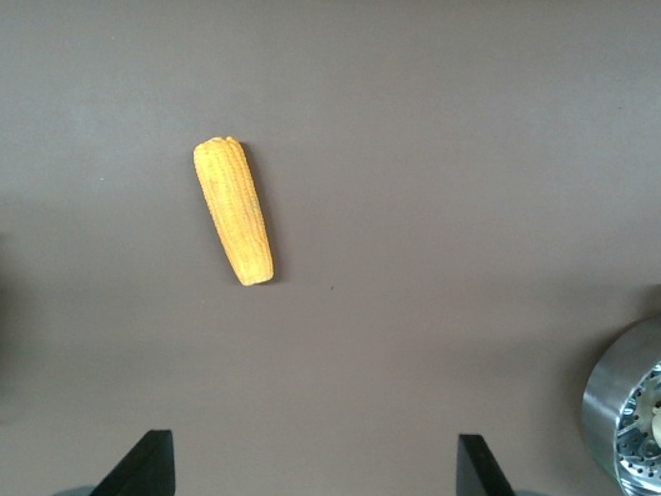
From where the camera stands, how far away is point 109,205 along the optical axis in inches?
21.63

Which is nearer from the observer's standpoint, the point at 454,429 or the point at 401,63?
the point at 401,63

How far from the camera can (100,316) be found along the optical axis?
568 mm

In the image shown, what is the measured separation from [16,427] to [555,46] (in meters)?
0.758

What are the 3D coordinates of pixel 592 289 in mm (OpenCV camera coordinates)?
(294, 46, 525)

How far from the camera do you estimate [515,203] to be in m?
0.519

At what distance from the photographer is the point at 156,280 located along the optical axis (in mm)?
558

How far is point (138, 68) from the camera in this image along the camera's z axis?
0.527 metres

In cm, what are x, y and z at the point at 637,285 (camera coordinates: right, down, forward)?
(34.4, 4.2, 52.1)

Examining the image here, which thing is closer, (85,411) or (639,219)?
(639,219)

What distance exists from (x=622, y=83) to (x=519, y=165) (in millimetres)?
134

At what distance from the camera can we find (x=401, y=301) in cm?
54.2

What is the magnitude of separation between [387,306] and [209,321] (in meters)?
0.206

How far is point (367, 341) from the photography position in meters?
0.551

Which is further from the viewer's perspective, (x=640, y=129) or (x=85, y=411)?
(x=85, y=411)

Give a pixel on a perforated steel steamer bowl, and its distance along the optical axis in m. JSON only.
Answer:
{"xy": [624, 405], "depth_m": 0.457}

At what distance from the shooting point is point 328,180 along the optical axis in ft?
1.736

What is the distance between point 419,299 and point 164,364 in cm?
30.8
